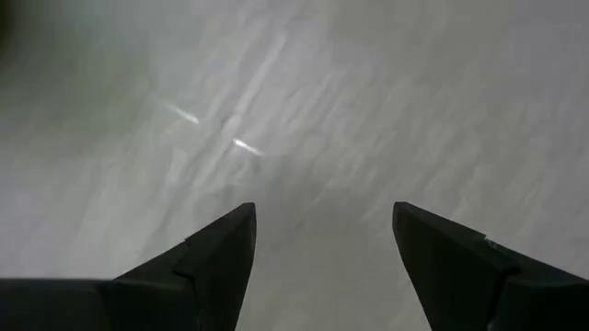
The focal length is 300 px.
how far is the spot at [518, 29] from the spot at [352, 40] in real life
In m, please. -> roughly 0.12 m
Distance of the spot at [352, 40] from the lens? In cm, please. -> roughly 19 cm
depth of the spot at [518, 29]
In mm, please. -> roughly 204 mm
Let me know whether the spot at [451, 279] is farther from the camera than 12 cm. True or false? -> false
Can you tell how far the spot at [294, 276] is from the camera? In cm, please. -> roughly 19 cm
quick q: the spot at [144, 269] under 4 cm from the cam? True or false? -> false
